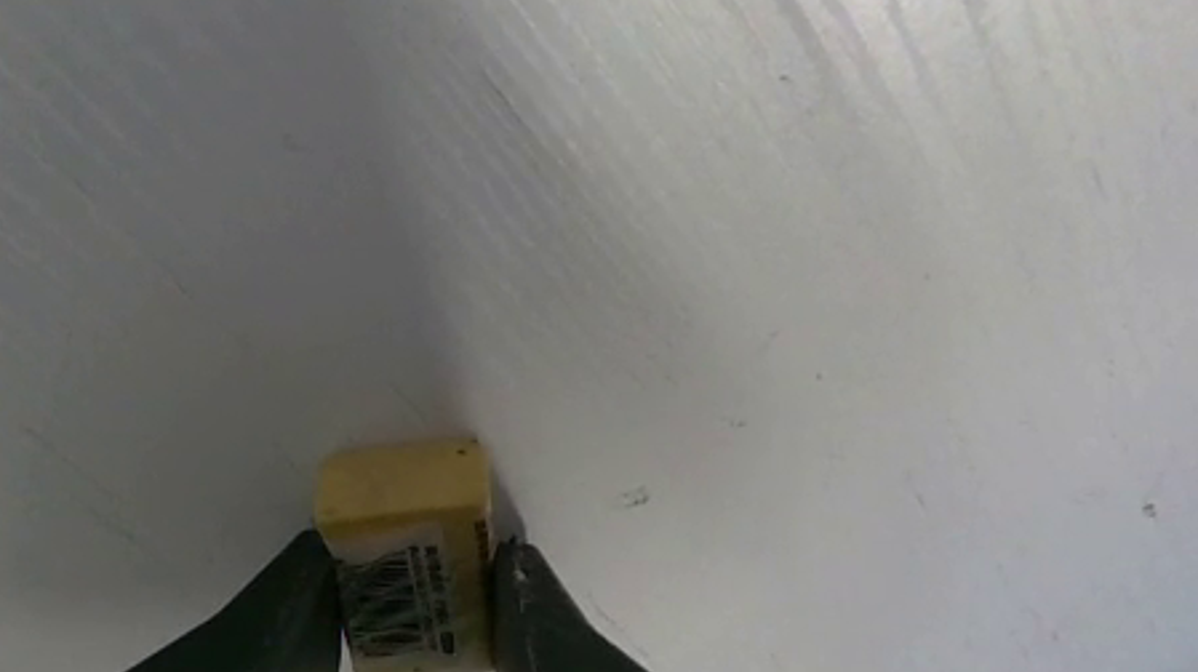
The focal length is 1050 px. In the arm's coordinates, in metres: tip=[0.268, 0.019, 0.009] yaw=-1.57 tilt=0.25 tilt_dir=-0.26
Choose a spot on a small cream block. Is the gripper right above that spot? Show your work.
Small cream block: pixel (404, 492)
Where the gripper would land: (419, 559)
Error right in the image ~ -0.002 m
Error up in the image ~ 0.018 m
Image right, in the arm's axes = (cos(yaw), sin(yaw)) = (cos(-1.57), sin(-1.57)) = (0.001, -1.000)
Image up, in the arm's axes = (-sin(yaw), cos(yaw)) = (1.000, 0.001)
Move = error right * image right + error up * image up = -0.002 * (0.001, -1.000) + 0.018 * (1.000, 0.001) = (0.018, 0.002) m
Goal = tip + move = (0.268, 0.019) + (0.018, 0.002) = (0.286, 0.021) m
Length of the move = sqrt(0.018**2 + 0.002**2) = 0.018 m
Lined up (within 0.02 m)? 0.018 < 0.02, so yes
